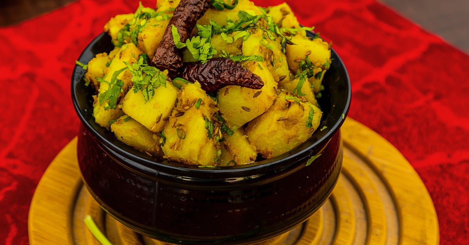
Query: Which one is more distant from the lens: the bowl rim or the spot at pixel (65, 135)?
Result: The spot at pixel (65, 135)
Query: What's the camera depth reading for the round wooden coaster (inches)?
Result: 16.5 inches
Query: Which has the larger distance to the camera, the spot at pixel (455, 76) or the spice-coated potato at (104, 85)?
Result: The spot at pixel (455, 76)
Query: Is the spot at pixel (351, 149) farther from the camera than the whole dried chili at (220, 75)? (Y/N)
Result: Y
Query: How far apart are the black ceramic bowl at (210, 189) and the spice-coated potato at (104, 85) in real space, point to point (inches)?
Result: 2.9 inches
Query: What's the camera depth reading for the black ceramic bowl (inches)?
Result: 13.4 inches
